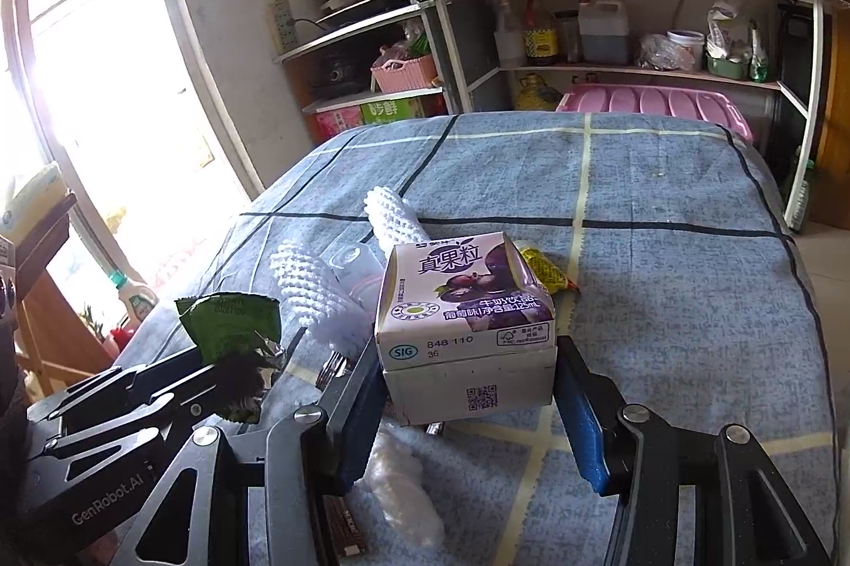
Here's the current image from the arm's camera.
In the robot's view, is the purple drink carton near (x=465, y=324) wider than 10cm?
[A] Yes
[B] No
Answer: B
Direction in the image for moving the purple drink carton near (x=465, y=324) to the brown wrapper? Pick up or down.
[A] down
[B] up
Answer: A
